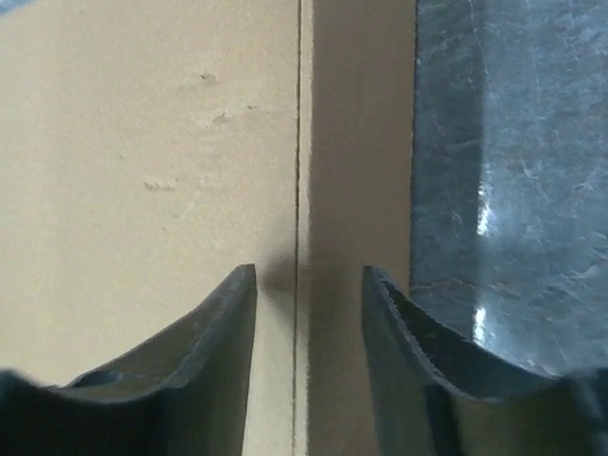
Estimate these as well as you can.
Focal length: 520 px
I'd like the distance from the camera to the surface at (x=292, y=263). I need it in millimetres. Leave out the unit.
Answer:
147
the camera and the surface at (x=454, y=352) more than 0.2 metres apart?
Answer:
Nope.
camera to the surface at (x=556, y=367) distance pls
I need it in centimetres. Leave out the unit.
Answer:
16.2
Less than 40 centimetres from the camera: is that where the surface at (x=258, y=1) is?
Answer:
Yep.
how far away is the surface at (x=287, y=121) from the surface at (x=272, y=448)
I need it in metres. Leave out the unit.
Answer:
0.097
